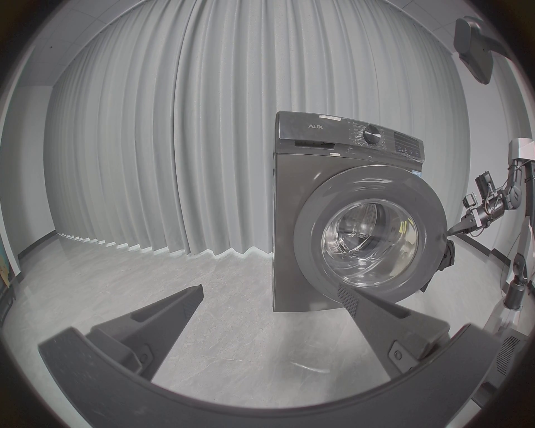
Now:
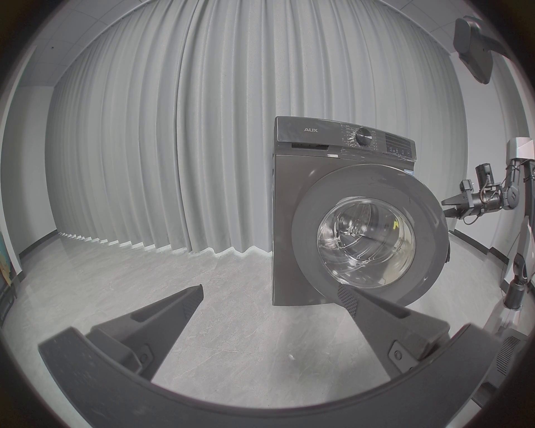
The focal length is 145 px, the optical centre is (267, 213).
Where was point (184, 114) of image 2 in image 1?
[181, 111]
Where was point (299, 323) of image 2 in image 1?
[300, 330]
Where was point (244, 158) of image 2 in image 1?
[244, 157]
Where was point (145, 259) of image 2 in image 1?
[142, 261]
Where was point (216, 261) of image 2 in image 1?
[215, 264]
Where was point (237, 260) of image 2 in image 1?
[236, 263]
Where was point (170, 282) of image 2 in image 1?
[168, 286]
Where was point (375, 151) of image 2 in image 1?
[383, 151]
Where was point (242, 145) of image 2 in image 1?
[241, 143]
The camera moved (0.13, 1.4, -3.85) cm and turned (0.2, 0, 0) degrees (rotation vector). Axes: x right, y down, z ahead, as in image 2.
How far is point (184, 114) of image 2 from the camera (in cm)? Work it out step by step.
Same point in image 1: (181, 111)
Lens distortion: too large to triangulate
Estimated depth ≈ 78.3 cm
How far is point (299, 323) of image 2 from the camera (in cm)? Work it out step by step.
Same point in image 1: (300, 330)
Lens distortion: too large to triangulate
Estimated depth ≈ 57.5 cm
